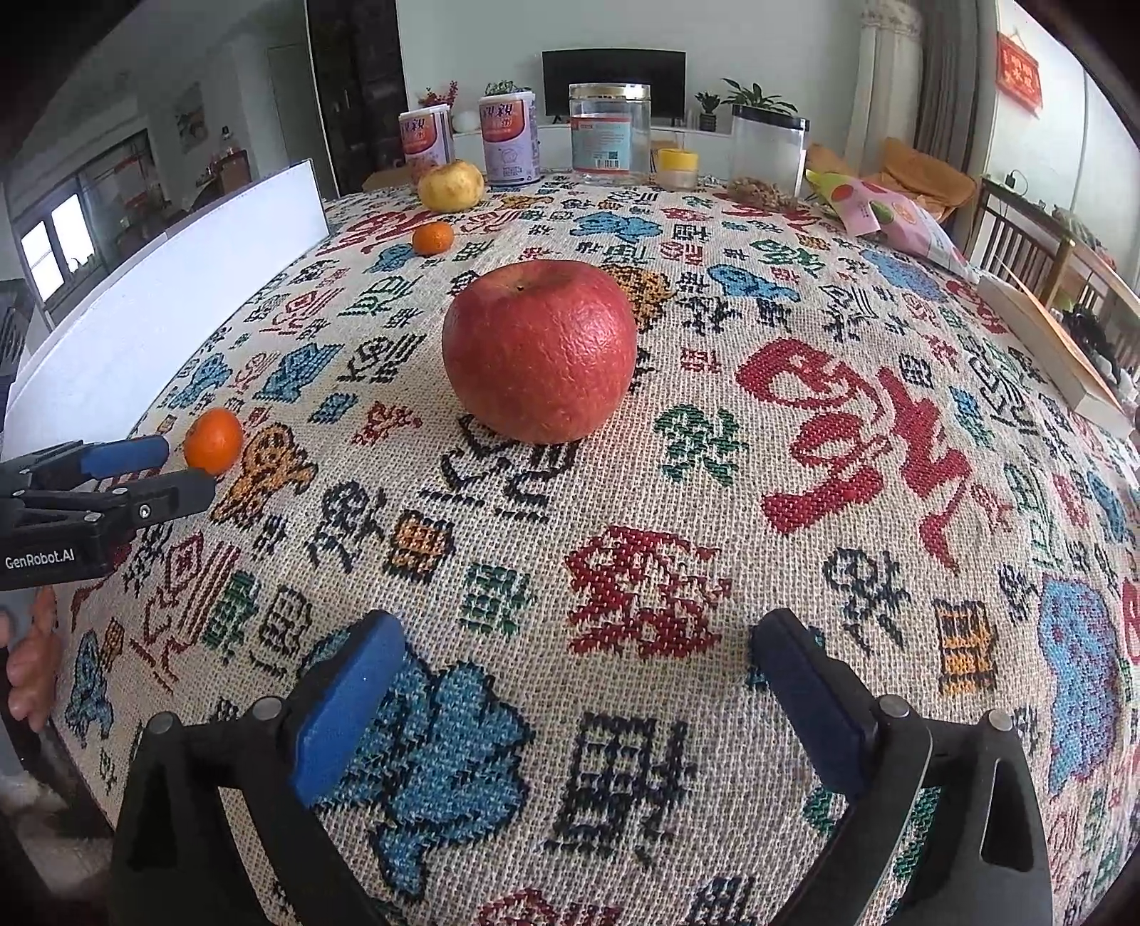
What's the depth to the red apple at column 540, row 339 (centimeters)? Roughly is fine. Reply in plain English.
The estimated depth of the red apple at column 540, row 339 from the camera is 11 cm.
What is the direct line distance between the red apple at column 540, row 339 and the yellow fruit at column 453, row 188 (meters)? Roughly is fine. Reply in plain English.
The real-world distance between the red apple at column 540, row 339 and the yellow fruit at column 453, row 188 is approximately 0.34 m.
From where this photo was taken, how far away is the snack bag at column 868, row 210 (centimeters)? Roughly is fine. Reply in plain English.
Along the camera's viewing axis, the snack bag at column 868, row 210 is 29 cm out.
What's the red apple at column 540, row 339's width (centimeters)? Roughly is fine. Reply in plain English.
For the red apple at column 540, row 339, the width is 6 cm.
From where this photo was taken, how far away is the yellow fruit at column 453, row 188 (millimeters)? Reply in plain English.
The yellow fruit at column 453, row 188 appears at a camera distance of 325 mm.
